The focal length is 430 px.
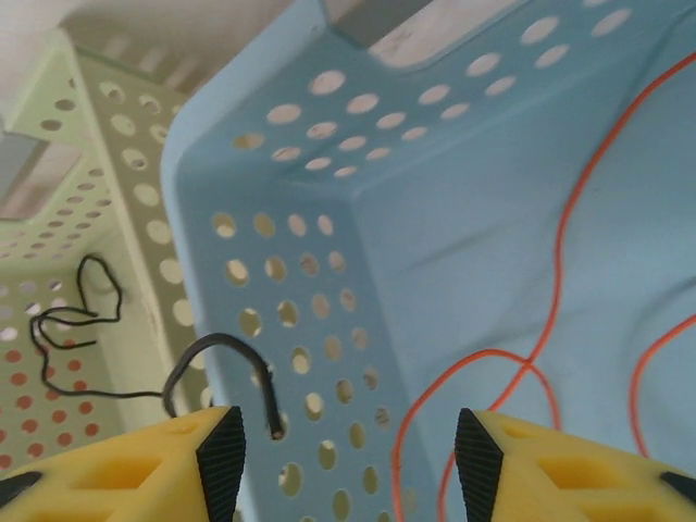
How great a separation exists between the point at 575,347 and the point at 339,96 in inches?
4.11

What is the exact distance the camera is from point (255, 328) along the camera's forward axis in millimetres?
124

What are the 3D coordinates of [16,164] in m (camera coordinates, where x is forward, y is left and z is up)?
(0.206, 0.160, 0.048)

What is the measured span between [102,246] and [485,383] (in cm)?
26.2

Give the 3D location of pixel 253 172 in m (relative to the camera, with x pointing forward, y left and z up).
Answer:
(0.131, 0.029, 0.028)

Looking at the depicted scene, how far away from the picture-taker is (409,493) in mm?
154

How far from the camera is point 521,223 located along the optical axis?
141 mm

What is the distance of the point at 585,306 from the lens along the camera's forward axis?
5.21 inches

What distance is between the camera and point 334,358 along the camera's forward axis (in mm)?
146

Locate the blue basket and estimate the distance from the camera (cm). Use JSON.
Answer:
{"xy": [327, 218], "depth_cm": 16.4}

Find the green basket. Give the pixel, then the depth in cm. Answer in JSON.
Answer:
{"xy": [143, 196], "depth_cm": 14.1}

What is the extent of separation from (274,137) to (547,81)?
8.1 cm

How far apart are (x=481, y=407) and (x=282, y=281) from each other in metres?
0.08

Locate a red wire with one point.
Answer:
(557, 262)

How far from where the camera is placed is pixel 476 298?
0.15m

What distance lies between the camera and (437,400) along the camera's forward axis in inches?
6.31

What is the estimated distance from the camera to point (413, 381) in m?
0.17

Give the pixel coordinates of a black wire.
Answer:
[223,343]

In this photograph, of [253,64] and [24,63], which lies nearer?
[253,64]

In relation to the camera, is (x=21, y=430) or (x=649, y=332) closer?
(x=649, y=332)

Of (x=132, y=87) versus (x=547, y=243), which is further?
(x=132, y=87)
